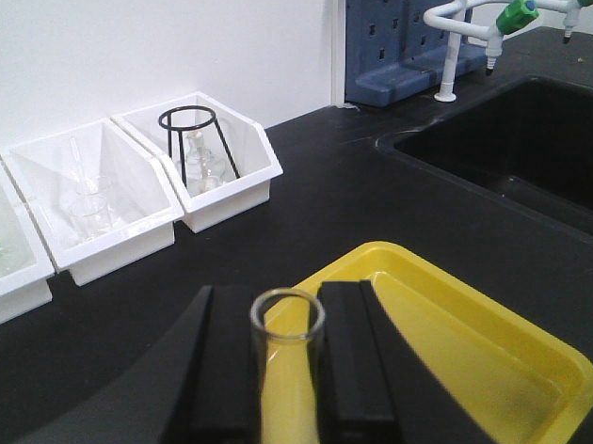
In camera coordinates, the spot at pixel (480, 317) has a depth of 49.3 cm.
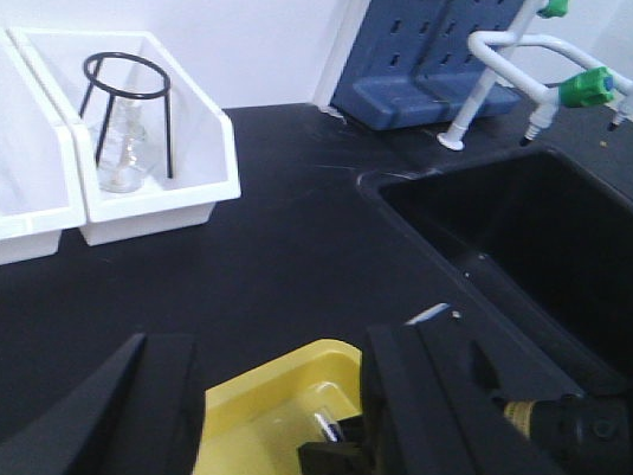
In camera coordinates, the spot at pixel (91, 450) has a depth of 7.7 cm.
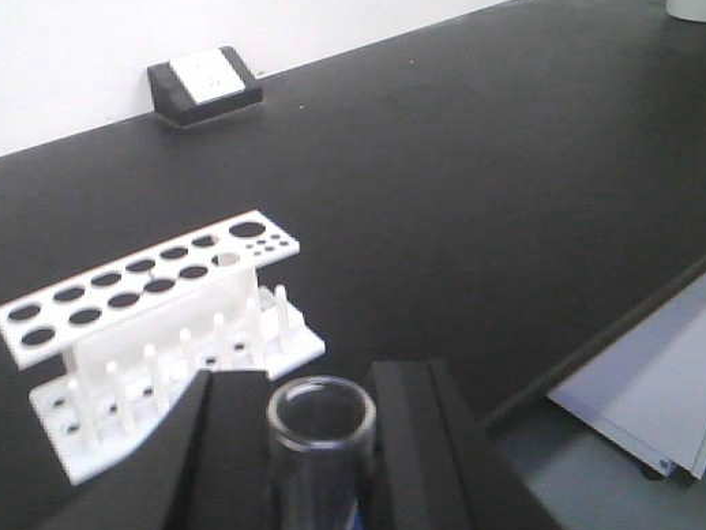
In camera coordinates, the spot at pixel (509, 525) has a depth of 8.1 cm.
